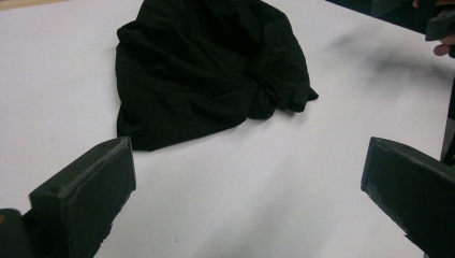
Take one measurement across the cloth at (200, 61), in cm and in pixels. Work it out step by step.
Physical size: about 21.3 cm
Edge pixels: (117, 83), (294, 37)
Size in pixels = sqrt((294 - 117)^2 + (83 - 37)^2) = 183 px
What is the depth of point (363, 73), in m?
0.318
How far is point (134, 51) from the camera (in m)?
0.249
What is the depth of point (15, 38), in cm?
26.2
